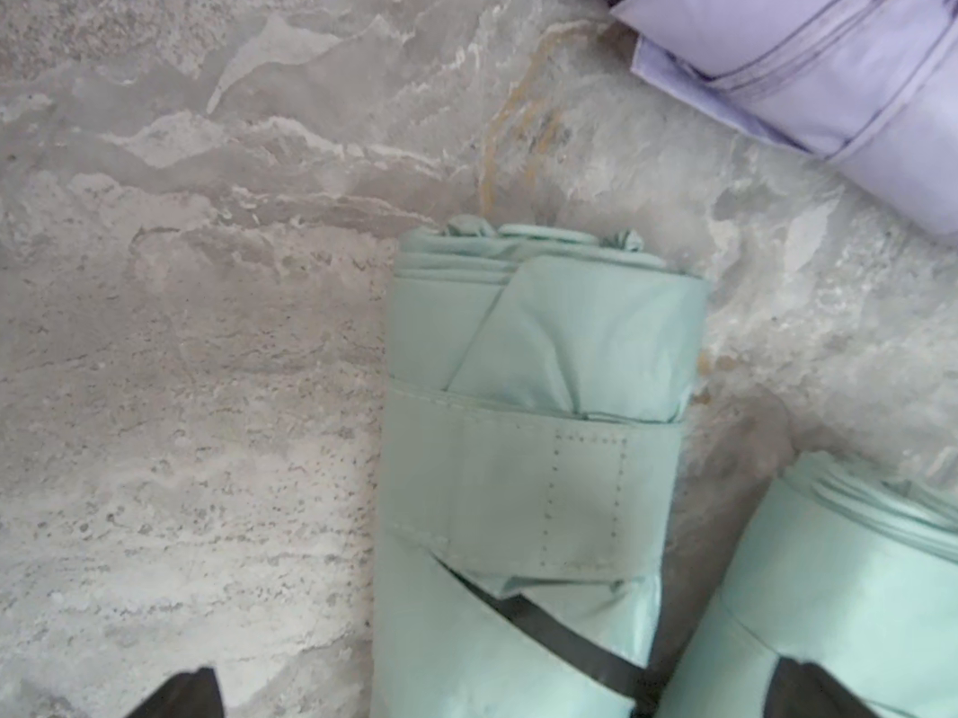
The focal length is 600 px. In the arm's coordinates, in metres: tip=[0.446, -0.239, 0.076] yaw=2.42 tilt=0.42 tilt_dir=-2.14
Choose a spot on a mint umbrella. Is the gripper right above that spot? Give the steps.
Mint umbrella: at (525, 504)
Spot straight below the gripper: (503, 611)
Offset right in the image ≈ 0.005 m
Offset up in the image ≈ 0.020 m
Image right, in the arm's axes = (cos(yaw), sin(yaw)) = (cos(2.42), sin(2.42)) = (-0.751, 0.661)
Image up, in the arm's axes = (-sin(yaw), cos(yaw)) = (-0.661, -0.751)
Move = offset right × image right + offset up × image up = 0.005 × (-0.751, 0.661) + 0.020 × (-0.661, -0.751) = (-0.017, -0.012) m
Target = tip + move = (0.446, -0.239) + (-0.017, -0.012) = (0.429, -0.251) m
Distance to move = √((-0.017)² + (-0.012)²) = 0.021 m
Lined up (within 0.02 m)? 0.021 ≥ 0.02, so no
